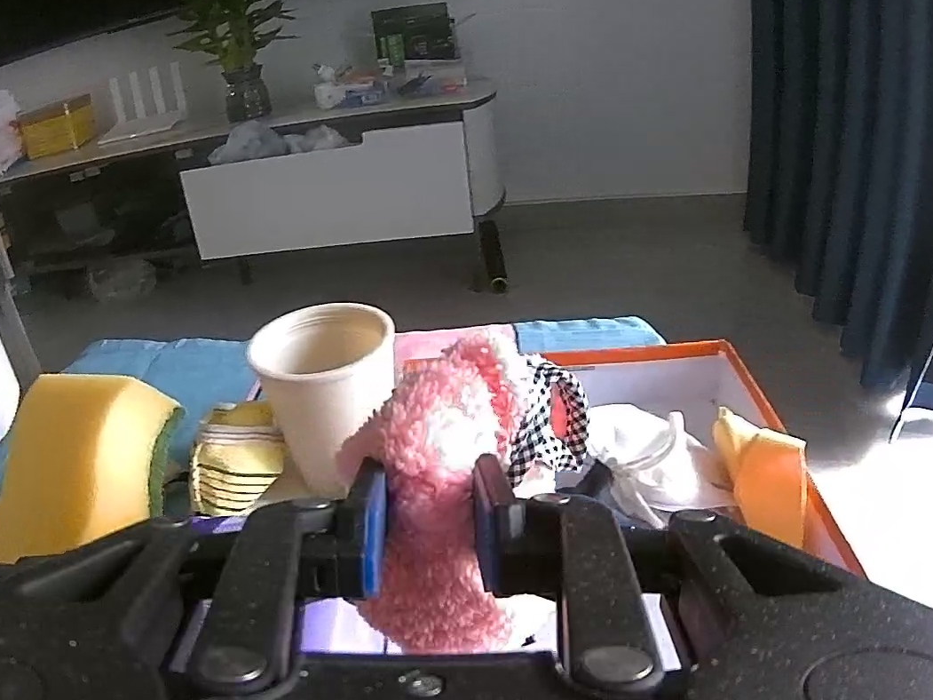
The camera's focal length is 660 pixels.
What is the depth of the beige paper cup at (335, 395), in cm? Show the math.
True size ≈ 7.3 cm
Edge pixels: (276, 421), (394, 370)
Size in pixels = √((394 - 276)² + (421 - 370)²) = 129 px
Depth = focal length × true size / size in pixels = 660 × 7.3 / 129 = 37.3 cm
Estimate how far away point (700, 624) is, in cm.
6.9
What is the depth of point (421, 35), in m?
1.420
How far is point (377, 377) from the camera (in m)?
0.357
